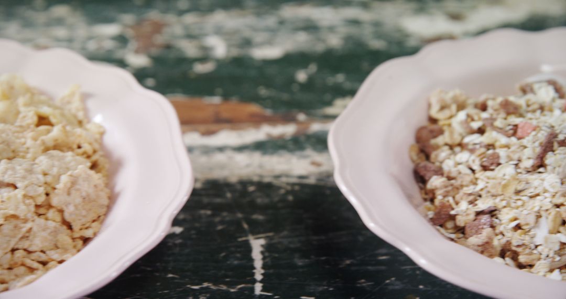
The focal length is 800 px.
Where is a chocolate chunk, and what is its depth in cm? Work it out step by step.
Position in the image: (544, 149)
Endpoints: (533, 170), (554, 131)
Size in pixels = √((554 − 533)² + (170 − 131)²) = 44 px
Real size ≈ 2.1 cm
Depth = focal length × real size / size in pixels = 800 × 2.1 / 44 = 38.2 cm
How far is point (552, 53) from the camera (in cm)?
45.9
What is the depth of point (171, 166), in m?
0.383
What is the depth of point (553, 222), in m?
0.365
